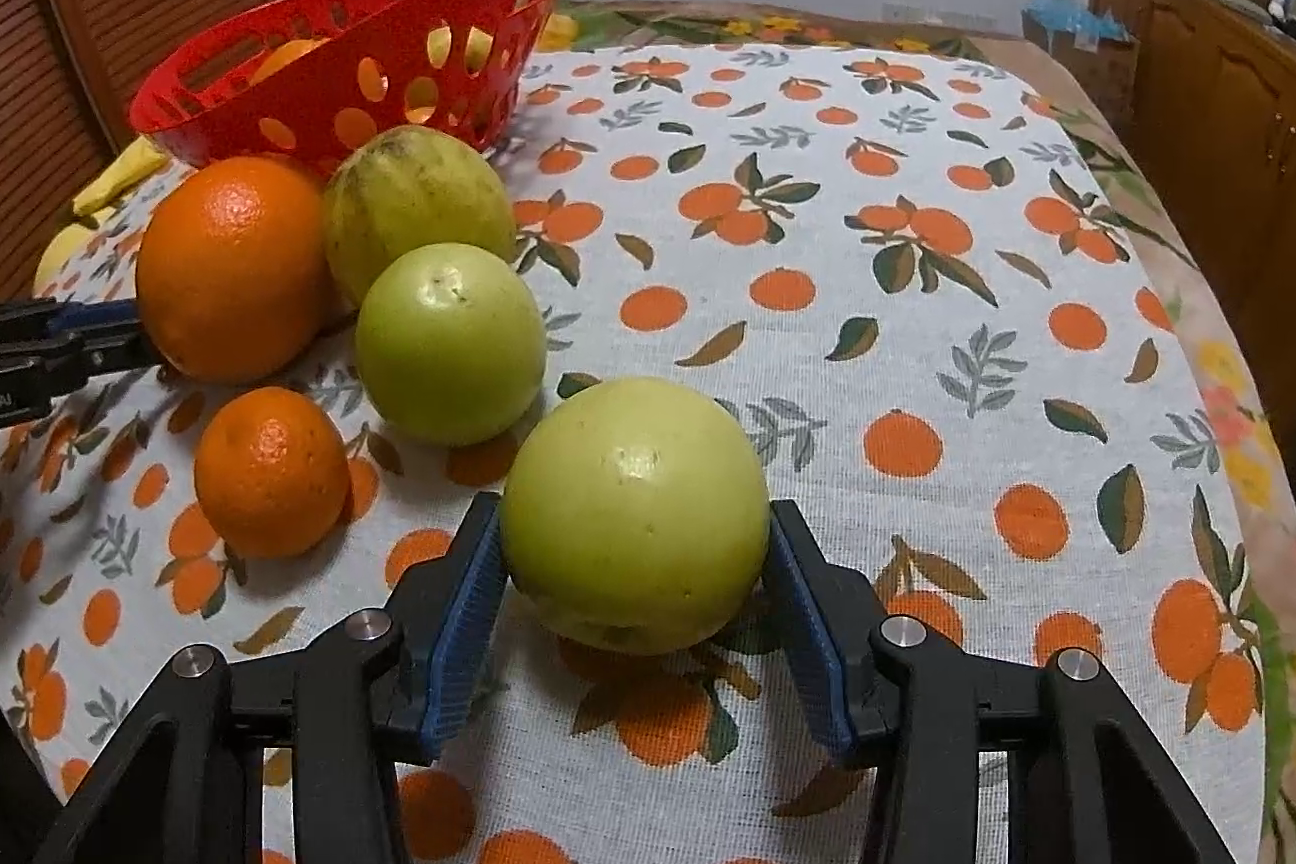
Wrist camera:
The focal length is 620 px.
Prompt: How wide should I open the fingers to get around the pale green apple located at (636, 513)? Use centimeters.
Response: 4.9 centimeters.

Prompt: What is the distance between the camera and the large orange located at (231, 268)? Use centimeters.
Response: 15.5 centimeters.

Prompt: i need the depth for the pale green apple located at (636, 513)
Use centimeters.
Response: 9.7 centimeters.

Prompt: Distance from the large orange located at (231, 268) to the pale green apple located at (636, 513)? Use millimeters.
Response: 143 millimeters.

